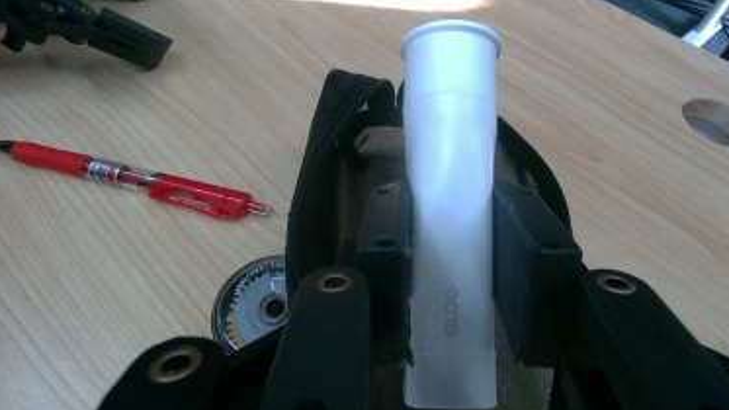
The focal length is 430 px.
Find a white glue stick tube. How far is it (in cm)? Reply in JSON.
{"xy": [450, 47], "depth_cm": 11.3}
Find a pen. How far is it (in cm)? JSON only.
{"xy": [223, 204], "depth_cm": 20.8}
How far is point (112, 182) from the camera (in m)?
0.214
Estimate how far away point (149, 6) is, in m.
0.314
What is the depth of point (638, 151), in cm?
27.2
